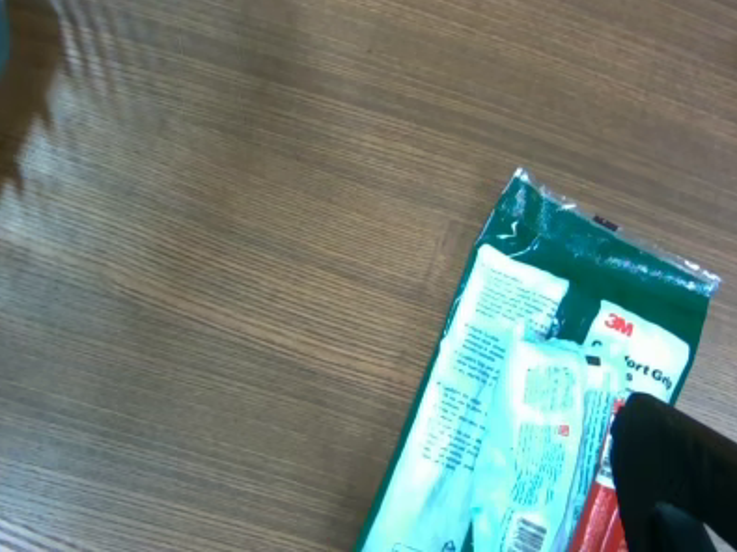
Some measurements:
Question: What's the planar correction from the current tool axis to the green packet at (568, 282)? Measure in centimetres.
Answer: Right by 14.5 cm and down by 10.2 cm

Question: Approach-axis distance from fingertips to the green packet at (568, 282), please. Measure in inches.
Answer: 8.1 in

